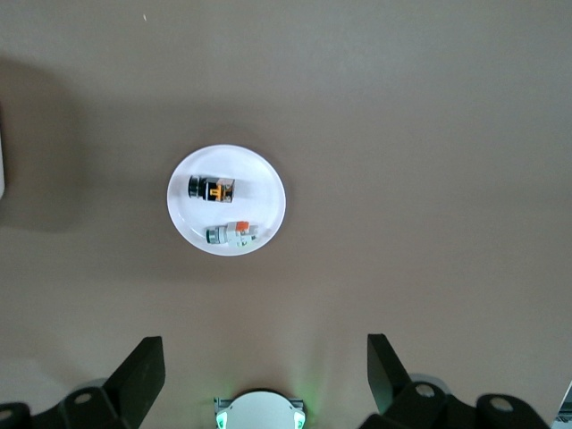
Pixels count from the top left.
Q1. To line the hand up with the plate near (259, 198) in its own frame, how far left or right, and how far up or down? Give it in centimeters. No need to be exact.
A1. Go 3 centimeters to the left and 4 centimeters up.

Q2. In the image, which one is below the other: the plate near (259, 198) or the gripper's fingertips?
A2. The gripper's fingertips appear below the plate near (259, 198) in the image.

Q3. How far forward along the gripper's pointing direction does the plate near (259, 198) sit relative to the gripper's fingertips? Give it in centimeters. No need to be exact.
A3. Around 40 centimeters to go.

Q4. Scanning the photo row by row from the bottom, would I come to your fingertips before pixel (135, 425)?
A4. No.

